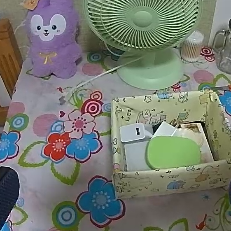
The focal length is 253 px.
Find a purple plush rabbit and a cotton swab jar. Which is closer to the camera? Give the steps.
Purple plush rabbit: at (51, 33), depth ≈ 57.0 cm
Cotton swab jar: at (193, 47), depth ≈ 64.8 cm
Comparison: 57.0 < 64.8
Answer: purple plush rabbit
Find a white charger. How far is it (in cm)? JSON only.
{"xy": [134, 133], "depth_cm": 43.8}
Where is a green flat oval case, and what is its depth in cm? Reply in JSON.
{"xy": [173, 153], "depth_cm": 41.1}
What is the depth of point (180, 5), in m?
0.405
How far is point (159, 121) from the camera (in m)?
0.489
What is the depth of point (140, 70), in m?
0.624
